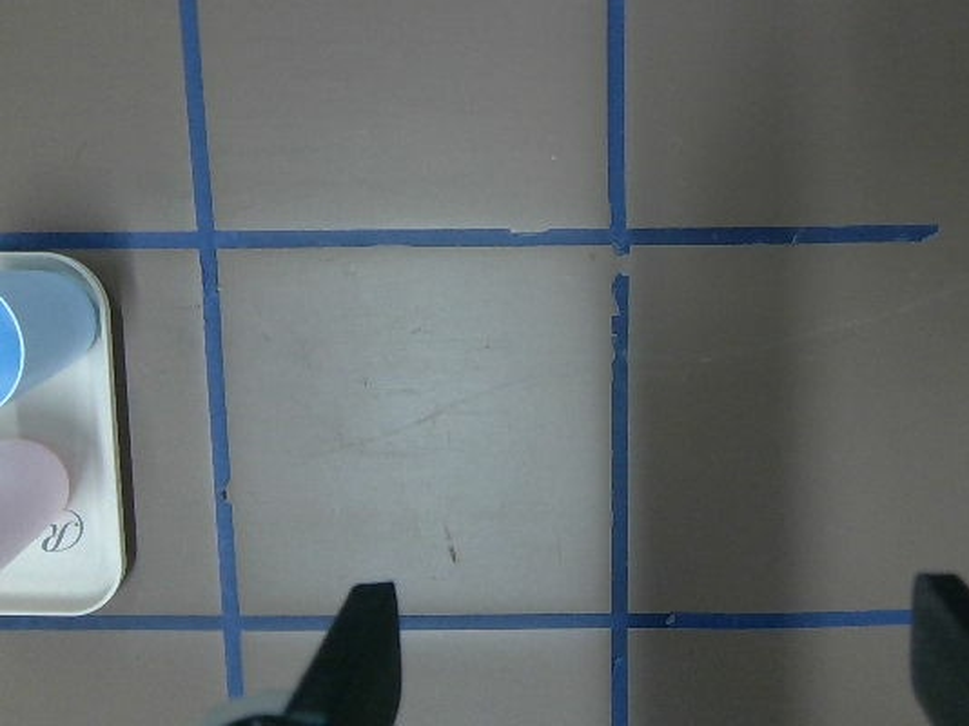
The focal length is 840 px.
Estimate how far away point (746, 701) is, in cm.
53.7
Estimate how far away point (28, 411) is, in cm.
50.5
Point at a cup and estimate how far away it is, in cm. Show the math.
Pixel: (46, 307)
Edge pixels: (48, 273), (48, 378)
Size in the image = 378 - 273 = 105 px
Actual size ≈ 6.0 cm
Depth = focal length * actual size / size in the image = 840 * 6.0 / 105 = 48.0 cm
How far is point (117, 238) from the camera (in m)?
0.49
